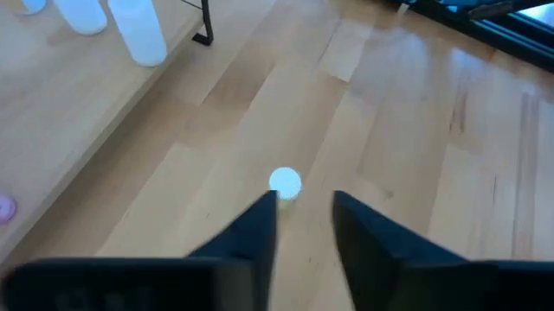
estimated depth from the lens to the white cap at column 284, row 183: 22.6 cm
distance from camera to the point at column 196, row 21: 29.9 cm
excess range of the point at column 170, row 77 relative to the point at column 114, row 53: 5.2 cm
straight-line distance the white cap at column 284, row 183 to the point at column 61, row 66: 23.2 cm
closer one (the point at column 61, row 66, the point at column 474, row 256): The point at column 61, row 66
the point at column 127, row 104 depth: 25.3 cm
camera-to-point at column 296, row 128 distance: 32.0 cm
